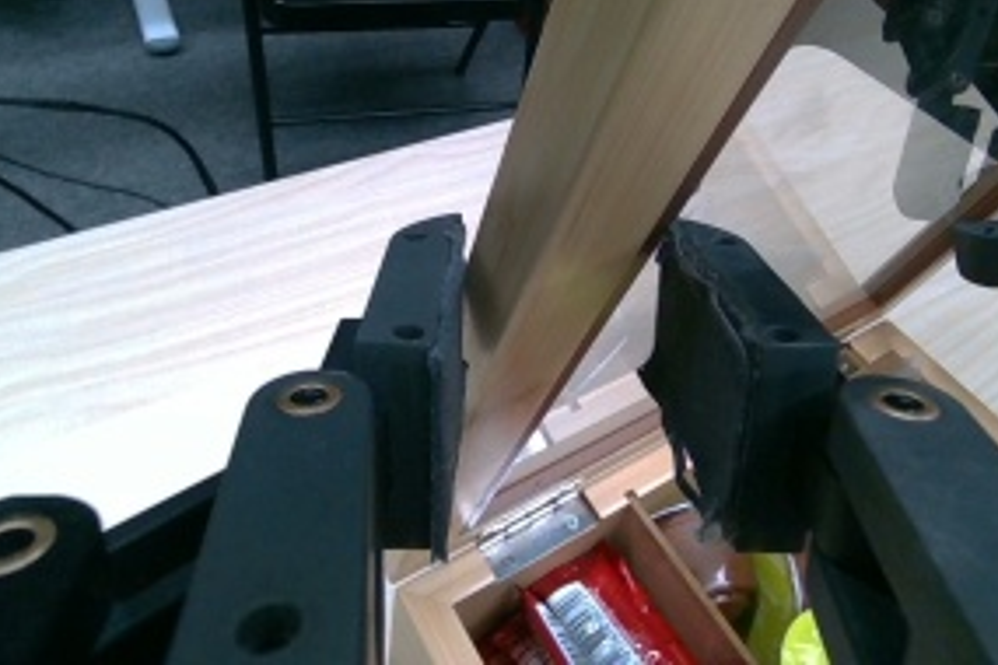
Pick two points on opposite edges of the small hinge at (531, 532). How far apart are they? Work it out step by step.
Real size ≈ 3.7 cm
Opposite edges: (487, 560), (585, 500)
Apparent size = √((585 - 487)² + (560 - 500)²) = 115 px
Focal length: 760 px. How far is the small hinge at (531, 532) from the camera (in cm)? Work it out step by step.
Depth = focal length × real size / apparent size = 760 × 3.7 / 115 = 24.5 cm
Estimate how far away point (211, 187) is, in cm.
130.0
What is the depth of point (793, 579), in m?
0.246
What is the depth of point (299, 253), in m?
0.398
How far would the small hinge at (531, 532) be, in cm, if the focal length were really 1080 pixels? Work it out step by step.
Depth = focal length × real size / apparent size = 1080 × 3.7 / 115 = 34.7 cm
